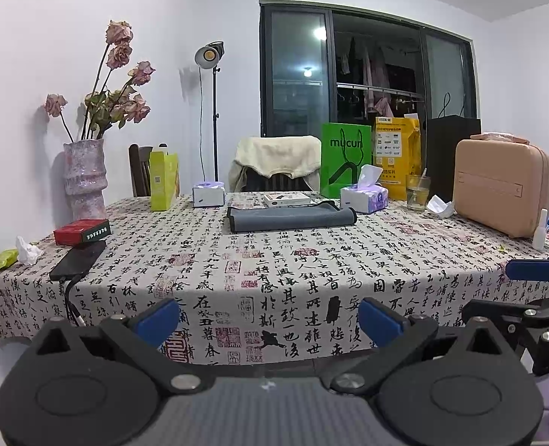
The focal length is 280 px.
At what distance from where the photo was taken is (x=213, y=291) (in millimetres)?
358

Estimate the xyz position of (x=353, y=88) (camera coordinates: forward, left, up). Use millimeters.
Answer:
(3035, -962, 1633)

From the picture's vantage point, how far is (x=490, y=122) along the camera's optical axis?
2.351 m

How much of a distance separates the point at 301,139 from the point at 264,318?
159.6 centimetres

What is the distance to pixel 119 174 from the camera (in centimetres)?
103.9

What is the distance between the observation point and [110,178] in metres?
0.965

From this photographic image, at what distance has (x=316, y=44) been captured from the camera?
2.208 metres

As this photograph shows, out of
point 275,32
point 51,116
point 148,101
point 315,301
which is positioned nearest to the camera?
point 315,301

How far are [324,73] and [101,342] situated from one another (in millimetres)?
2678

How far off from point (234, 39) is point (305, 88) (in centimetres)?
78.6

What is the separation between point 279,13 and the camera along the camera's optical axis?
209.4 cm

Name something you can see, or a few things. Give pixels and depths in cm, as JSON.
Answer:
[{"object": "green bag", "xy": [345, 157], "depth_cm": 95.7}, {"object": "tablecloth", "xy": [271, 266], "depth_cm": 42.9}]

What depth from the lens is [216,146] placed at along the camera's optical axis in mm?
2127

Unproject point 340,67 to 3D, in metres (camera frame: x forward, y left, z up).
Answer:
(3.248, -0.879, 2.053)

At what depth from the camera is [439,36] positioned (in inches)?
85.39

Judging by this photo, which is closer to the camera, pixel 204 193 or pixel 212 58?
pixel 204 193

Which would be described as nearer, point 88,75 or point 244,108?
point 88,75

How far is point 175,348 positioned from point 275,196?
612mm
